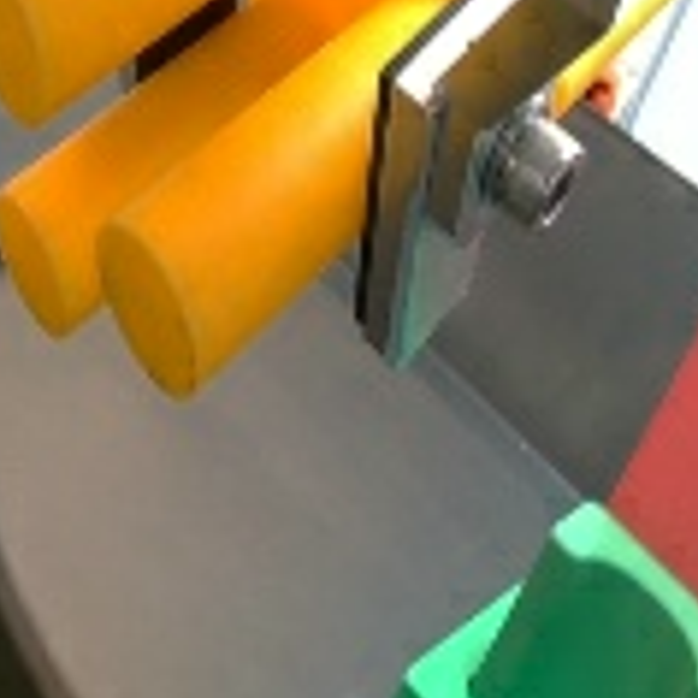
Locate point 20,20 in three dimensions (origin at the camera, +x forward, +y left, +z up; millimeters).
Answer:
(100, 37, 28)

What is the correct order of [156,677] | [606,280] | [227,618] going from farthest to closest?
[606,280], [227,618], [156,677]

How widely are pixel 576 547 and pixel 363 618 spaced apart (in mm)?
129

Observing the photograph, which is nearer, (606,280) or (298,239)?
(298,239)

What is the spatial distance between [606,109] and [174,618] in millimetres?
400

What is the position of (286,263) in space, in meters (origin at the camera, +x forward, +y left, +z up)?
(0.110, 0.008, 0.008)

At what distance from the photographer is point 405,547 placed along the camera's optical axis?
441 millimetres

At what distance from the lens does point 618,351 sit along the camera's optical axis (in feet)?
1.875

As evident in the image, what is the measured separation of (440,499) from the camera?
0.486 meters

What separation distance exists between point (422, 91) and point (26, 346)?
0.331 m

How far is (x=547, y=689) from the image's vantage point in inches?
11.69

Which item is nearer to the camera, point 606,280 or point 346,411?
point 346,411

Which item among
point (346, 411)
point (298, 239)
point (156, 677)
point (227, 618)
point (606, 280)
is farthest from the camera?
point (606, 280)

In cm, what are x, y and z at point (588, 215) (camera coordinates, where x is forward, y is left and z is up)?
(58.4, -14.5, 6.1)

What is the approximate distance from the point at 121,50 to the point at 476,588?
0.364m

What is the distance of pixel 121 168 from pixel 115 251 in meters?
0.022

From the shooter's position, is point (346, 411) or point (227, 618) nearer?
point (227, 618)

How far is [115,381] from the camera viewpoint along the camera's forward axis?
0.414 meters

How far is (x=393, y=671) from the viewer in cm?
37.2

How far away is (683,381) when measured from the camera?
0.342 metres

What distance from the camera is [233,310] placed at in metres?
0.106

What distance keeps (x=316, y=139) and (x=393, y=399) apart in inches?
16.94

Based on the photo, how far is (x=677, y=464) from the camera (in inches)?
13.60
